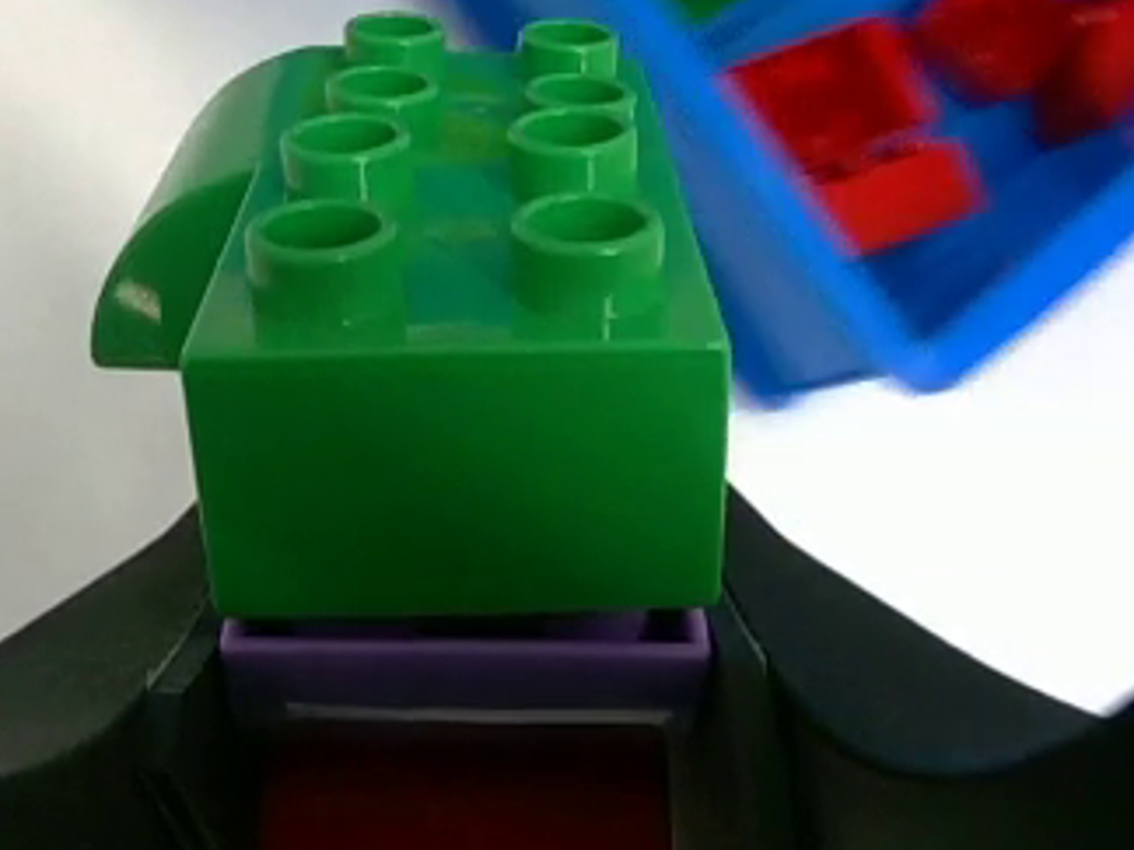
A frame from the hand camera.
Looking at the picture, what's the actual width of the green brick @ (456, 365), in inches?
roughly 1.3 inches
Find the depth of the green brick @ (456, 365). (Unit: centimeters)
Close to 8.0 centimeters.
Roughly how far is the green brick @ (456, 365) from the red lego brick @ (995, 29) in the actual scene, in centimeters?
I get 32.3 centimeters.
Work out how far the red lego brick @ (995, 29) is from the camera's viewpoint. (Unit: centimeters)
It's roughly 36.5 centimeters from the lens.
